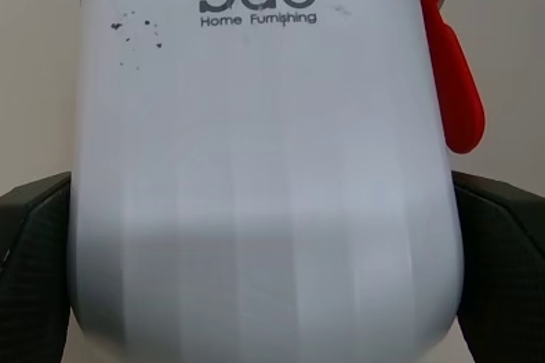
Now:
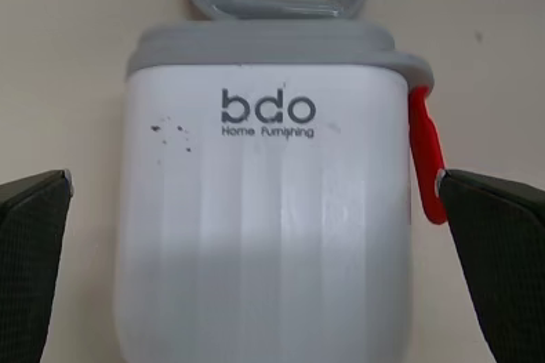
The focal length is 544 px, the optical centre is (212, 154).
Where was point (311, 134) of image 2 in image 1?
moved
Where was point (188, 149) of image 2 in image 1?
moved
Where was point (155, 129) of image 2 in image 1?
moved
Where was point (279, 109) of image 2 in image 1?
moved
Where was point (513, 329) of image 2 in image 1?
on the gripper
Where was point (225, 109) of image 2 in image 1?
moved
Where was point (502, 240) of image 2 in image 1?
on the gripper
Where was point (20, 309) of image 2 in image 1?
on the gripper
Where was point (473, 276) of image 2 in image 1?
on the gripper
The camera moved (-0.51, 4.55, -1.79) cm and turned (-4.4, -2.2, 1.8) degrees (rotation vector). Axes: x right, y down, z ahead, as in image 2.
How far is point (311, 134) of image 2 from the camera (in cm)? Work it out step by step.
Match in image 1: it moved, so can't triangulate
Depth by eye ≈ 10.3 cm
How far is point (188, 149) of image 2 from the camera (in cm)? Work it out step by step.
Match in image 1: it moved, so can't triangulate
Depth by eye ≈ 10.5 cm
